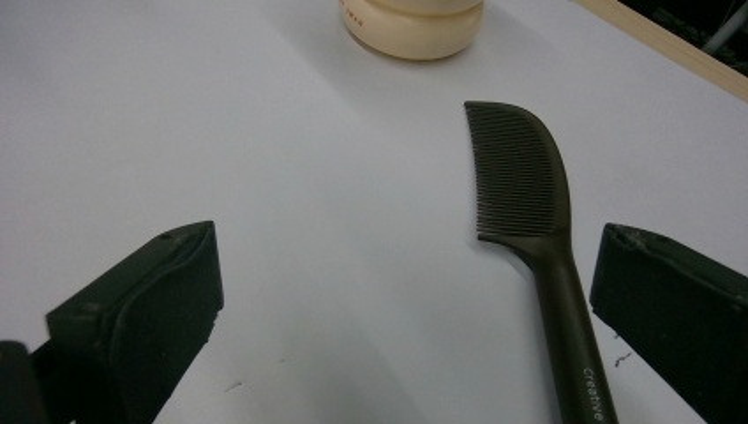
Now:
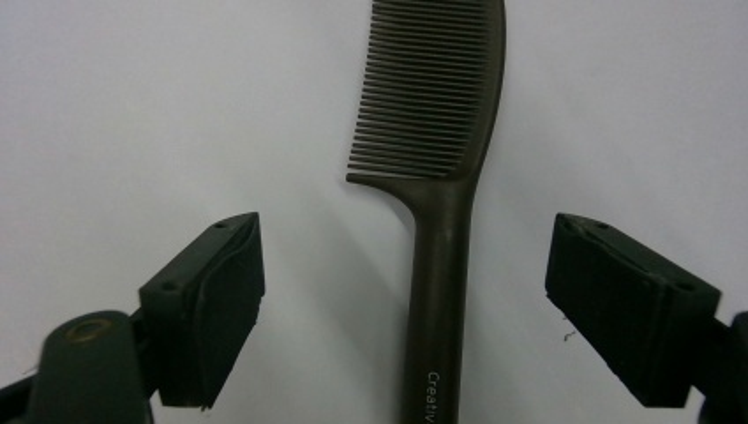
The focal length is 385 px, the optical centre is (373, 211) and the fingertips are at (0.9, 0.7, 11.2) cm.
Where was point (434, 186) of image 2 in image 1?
[541, 239]
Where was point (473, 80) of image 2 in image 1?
[546, 169]
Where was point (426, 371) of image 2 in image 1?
[579, 368]
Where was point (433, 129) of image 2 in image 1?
[528, 204]
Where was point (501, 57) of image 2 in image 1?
[560, 162]
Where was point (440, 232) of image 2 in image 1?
[554, 269]
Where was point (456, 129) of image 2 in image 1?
[544, 202]
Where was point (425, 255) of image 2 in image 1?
[547, 287]
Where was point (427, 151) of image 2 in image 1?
[529, 217]
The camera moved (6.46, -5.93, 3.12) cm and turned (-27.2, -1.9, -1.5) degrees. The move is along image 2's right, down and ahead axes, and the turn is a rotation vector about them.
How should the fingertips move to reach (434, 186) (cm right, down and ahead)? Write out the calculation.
Match in image 1: (541, 239)
Lens distortion: small
With the camera's turn undone = (541, 239) rotated by (27.2, 1.9, 1.5) degrees = (573, 51)
Disparity in x = 573 − 434 = 139 px
Pixels from centre = 573 − 373 = 200 px
Depth = (focal length × move right − pixels from centre × move ahead) / disparity = (385 × 6.46 − 200 × 3.12) / 139 = (2487.1 − 624) / 139 = 1863.1 / 139 = 13.4 cm
Right of the camera = (x − centre x) × depth / focal length = (434 − 373) × 13.4 / 385 = 2.1 cm
Down from the camera = (y − centre y) × depth / focal length = (186 − 211) × 13.4 / 385 = -0.9 cm
Offset = (right, down, depth) − fingertips = (2.1, -0.9, 13.4) − (0.9, 0.7, 11.2) = (1.2, -1.6, 2.2) cm
Between the fingers? no
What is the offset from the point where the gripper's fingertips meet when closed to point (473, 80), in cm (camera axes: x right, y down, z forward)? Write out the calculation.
Match in image 1: (546, 169)
Lens distortion: small
With the camera's turn undone = (546, 169) rotated by (27.2, 1.9, 1.5) degrees = (600, -40)
Disparity in x = 600 − 473 = 127 px
Pixels from centre = 600 − 373 = 227 px
Depth = (focal length × move right − pixels from centre × move ahead) / disparity = (385 × 6.46 − 227 × 3.12) / 127 = (2487.1 − 708.24) / 127 = 1778.86 / 127 = 14.0 cm
Right of the camera = (x − centre x) × depth / focal length = (473 − 373) × 14.0 / 385 = 3.6 cm
Down from the camera = (y − centre y) × depth / focal length = (80 − 211) × 14.0 / 385 = -4.8 cm
Offset = (right, down, depth) − fingertips = (3.6, -4.8, 14.0) − (0.9, 0.7, 11.2) = (2.7, -5.5, 2.8) cm
Between the fingers? no
